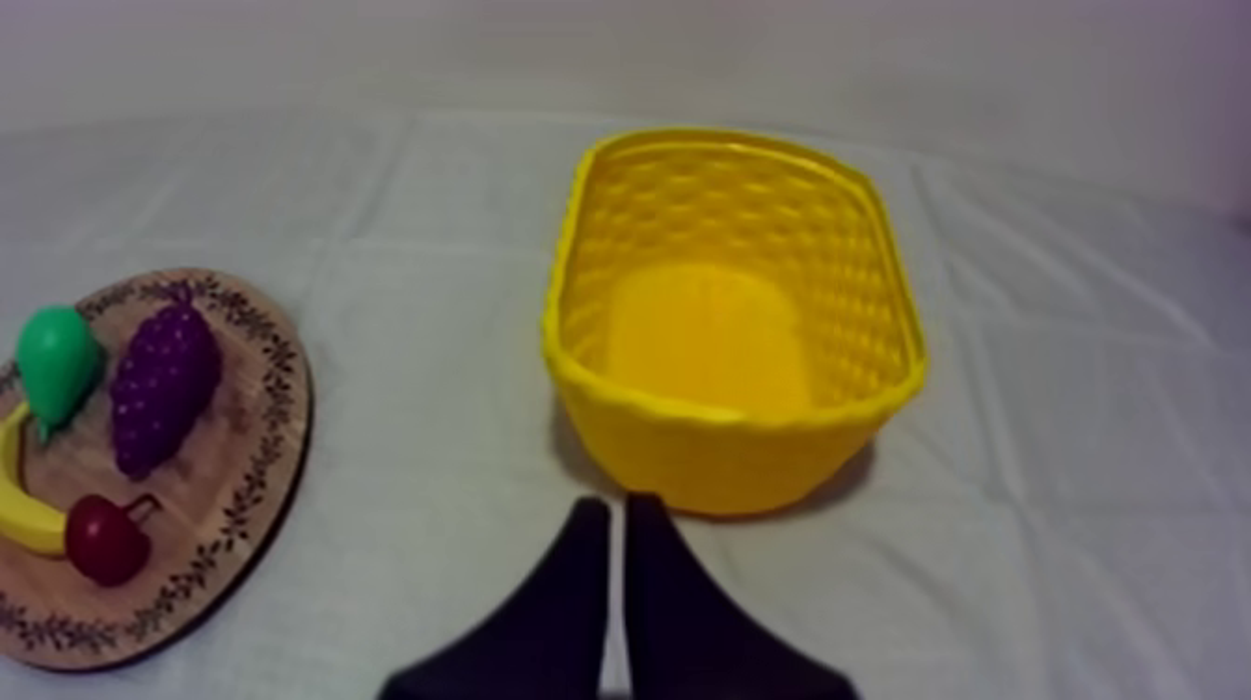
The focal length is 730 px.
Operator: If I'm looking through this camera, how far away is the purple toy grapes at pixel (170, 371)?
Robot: Somewhere near 360 mm.
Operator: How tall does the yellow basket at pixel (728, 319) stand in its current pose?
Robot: I'd say 109 mm.
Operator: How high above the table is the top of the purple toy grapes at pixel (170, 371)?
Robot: It reaches 51 mm.
